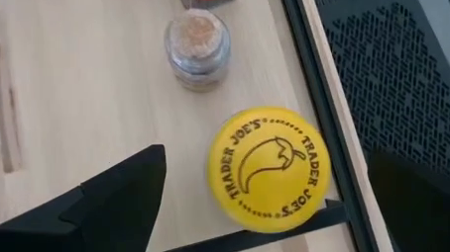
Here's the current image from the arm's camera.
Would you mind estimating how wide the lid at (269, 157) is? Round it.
Around 5 cm.
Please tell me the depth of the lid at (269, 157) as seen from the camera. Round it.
Around 12 cm.
